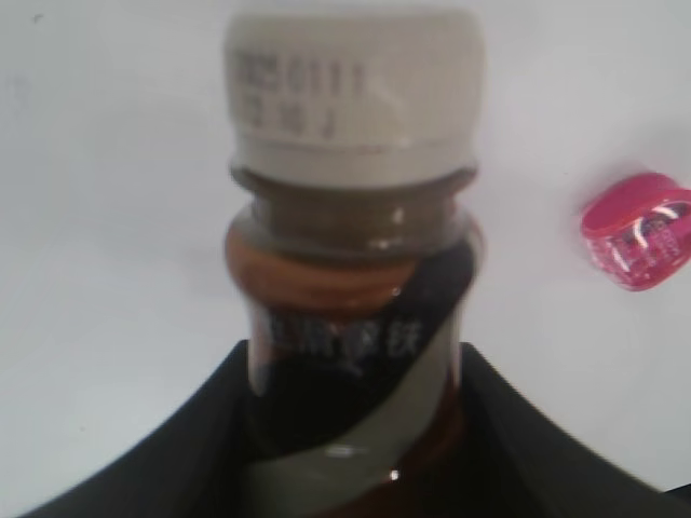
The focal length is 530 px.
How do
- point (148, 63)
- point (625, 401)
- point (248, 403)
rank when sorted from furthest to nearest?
point (625, 401) > point (148, 63) > point (248, 403)

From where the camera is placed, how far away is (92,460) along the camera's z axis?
8.64 inches

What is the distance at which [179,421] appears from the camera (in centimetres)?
8.5

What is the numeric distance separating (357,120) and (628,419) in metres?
0.20

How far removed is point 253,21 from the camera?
0.15 metres

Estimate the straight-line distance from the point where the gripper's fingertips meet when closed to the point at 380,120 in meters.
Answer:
0.09

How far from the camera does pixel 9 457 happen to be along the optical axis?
0.700ft

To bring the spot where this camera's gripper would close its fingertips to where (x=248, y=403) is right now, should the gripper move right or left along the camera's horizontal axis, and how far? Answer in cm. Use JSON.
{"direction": "left", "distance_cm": 2.0}

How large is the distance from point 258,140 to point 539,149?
0.09 meters

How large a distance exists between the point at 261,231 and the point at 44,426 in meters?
0.12

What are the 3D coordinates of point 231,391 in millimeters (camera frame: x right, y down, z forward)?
(-20, 27, 94)

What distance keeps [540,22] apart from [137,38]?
0.12 metres

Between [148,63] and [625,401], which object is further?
[625,401]

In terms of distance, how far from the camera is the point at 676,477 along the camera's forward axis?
278mm

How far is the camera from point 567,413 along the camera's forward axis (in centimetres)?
24.4

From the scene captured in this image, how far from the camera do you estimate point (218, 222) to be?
179 millimetres

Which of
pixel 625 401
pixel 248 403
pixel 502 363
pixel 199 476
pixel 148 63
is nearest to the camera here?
pixel 199 476

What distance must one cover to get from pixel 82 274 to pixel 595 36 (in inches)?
7.20

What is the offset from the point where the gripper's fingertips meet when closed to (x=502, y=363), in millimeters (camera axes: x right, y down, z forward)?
(64, 19, 104)

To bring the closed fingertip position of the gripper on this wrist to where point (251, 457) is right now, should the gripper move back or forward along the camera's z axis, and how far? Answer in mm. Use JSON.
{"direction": "back", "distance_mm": 24}

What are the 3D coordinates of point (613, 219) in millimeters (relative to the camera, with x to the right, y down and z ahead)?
(93, -8, 187)

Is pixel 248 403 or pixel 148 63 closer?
pixel 248 403

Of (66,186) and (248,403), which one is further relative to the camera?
(66,186)

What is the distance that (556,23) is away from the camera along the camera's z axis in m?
0.16

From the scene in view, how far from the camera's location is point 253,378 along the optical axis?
0.329 feet

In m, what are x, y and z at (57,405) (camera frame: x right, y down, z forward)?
(-0.110, 0.062, 0.205)

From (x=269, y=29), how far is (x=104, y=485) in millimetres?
126
